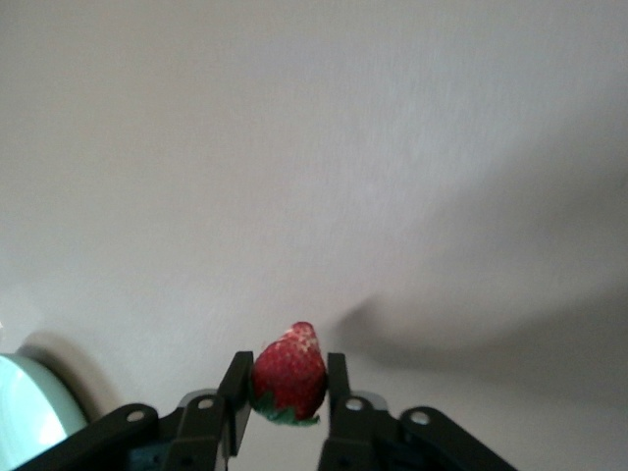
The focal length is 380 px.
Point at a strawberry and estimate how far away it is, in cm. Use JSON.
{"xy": [288, 375], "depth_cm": 14.6}
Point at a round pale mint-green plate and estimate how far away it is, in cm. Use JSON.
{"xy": [40, 412], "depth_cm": 33.5}
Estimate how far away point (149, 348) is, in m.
0.28
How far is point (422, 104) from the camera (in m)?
0.16
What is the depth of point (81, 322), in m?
0.32
